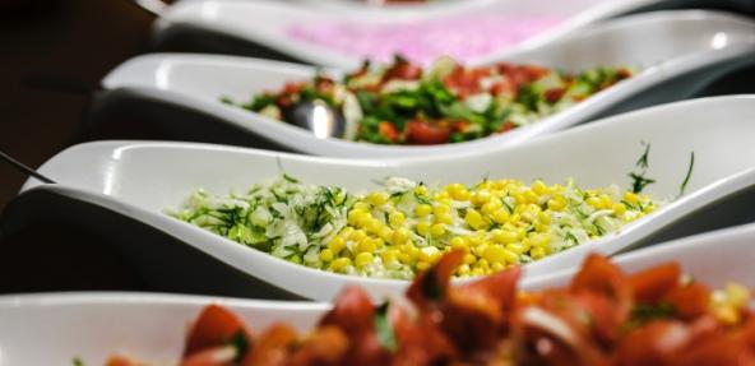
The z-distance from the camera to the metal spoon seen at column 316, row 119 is 1090 mm.
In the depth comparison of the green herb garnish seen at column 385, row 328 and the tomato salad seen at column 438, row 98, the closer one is the green herb garnish.
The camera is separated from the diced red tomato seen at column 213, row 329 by 697 mm.
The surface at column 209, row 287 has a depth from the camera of 811 mm.
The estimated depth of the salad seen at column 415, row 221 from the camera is 863 mm.
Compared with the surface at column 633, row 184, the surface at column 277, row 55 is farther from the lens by 362 mm.
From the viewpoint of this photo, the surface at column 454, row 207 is 869 mm away.
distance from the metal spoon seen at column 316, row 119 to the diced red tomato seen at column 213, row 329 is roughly 407 mm
